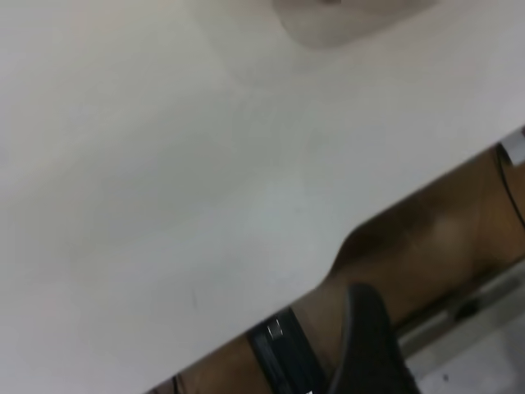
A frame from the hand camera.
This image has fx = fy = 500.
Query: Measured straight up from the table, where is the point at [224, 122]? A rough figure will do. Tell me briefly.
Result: It's 0mm up.
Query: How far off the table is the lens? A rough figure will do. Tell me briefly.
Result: It's 404mm up.
